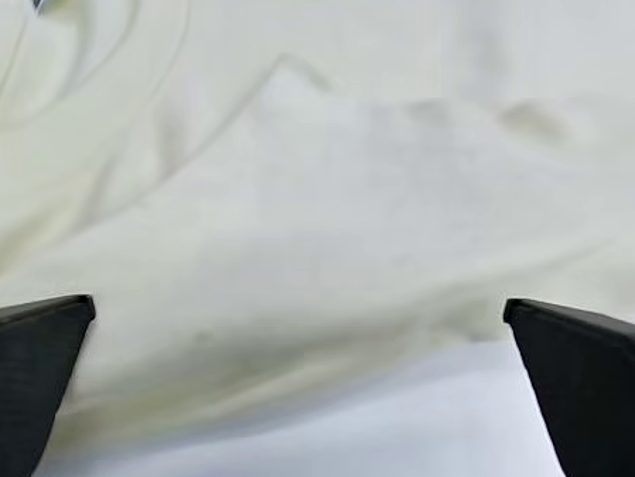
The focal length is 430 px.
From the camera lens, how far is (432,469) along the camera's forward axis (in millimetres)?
109

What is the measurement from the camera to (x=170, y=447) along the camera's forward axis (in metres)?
0.103

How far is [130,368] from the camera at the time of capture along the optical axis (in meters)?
0.100

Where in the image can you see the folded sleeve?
[334, 200]

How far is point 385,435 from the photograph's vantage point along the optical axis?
0.111 m

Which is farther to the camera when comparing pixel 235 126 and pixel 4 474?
pixel 235 126

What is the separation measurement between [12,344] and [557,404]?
0.099 meters

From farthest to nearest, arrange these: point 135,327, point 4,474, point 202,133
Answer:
1. point 202,133
2. point 135,327
3. point 4,474

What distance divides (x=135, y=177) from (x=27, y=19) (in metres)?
0.081

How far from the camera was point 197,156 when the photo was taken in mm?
137

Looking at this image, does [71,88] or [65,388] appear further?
[71,88]

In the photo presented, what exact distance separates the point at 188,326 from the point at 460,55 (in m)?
0.139

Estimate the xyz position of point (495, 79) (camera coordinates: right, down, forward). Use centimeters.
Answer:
(6.3, -5.6, 16.1)

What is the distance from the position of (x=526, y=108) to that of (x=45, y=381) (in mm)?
161

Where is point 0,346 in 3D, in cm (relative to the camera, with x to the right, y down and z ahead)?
(-5.2, 1.8, 6.7)

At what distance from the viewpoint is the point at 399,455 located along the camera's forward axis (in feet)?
0.361

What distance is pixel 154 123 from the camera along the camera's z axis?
0.144 meters

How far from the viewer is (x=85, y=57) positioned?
157mm
